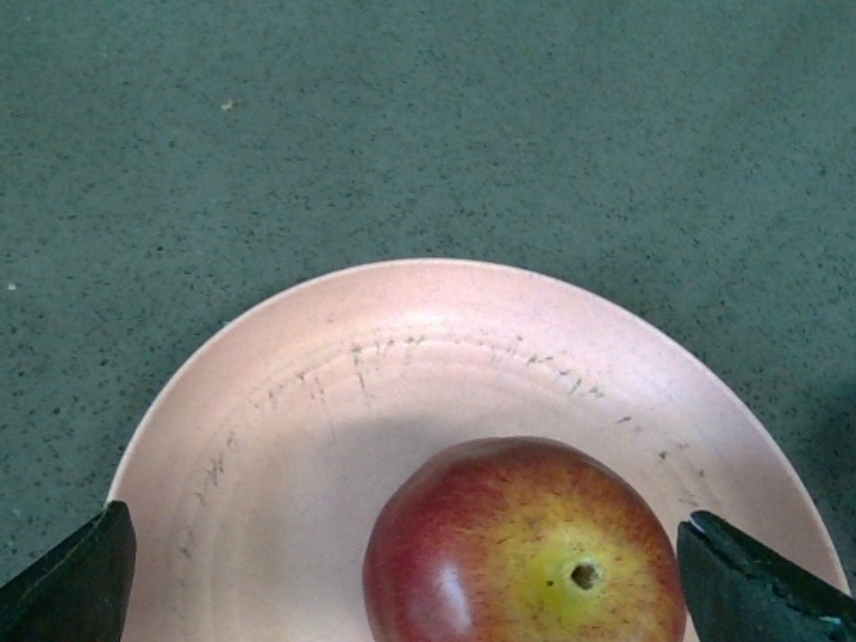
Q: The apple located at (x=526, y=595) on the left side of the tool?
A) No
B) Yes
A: A
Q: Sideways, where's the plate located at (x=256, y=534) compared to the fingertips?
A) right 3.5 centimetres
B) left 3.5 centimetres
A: B
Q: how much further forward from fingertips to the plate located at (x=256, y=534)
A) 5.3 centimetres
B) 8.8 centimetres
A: B
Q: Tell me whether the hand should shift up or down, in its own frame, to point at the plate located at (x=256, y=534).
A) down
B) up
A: A
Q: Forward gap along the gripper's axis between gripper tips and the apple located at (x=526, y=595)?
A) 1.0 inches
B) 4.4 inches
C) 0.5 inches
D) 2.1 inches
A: A
